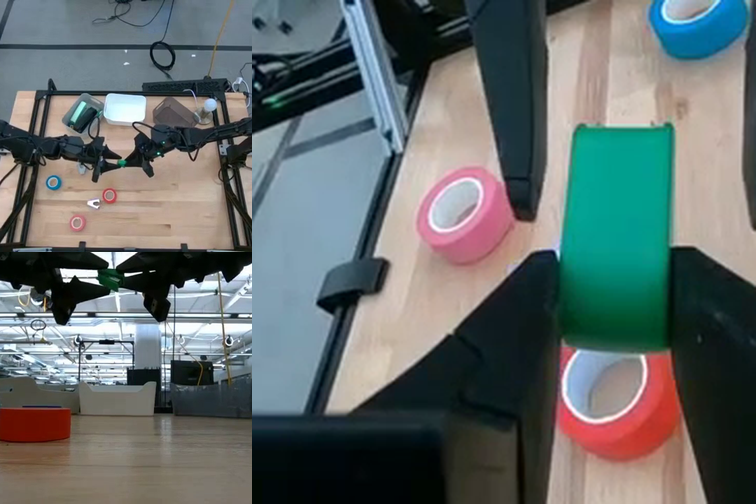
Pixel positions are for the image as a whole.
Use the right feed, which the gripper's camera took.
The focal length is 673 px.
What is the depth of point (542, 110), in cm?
12.7
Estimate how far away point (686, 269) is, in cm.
9.7
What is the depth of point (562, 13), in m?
0.558
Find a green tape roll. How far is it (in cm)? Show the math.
Pixel: (616, 246)
Opposite edges: (611, 349), (619, 127)
Span in pixels = √((619 − 611)² + (349 − 127)²) = 222 px
Real span ≈ 3.7 cm
Distance from the camera = focal length × real span / span in pixels = 673 × 3.7 / 222 = 11.2 cm
